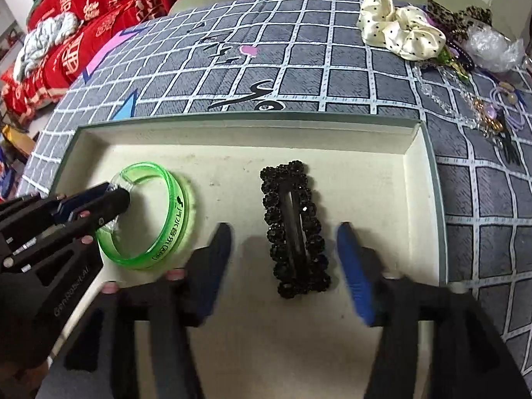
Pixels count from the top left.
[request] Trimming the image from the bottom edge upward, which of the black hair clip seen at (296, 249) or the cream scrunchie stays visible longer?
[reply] the cream scrunchie
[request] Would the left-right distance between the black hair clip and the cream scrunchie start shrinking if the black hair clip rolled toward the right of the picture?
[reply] yes
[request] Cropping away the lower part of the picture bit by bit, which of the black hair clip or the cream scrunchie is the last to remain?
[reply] the cream scrunchie
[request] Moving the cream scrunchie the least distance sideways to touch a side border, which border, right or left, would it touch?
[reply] right
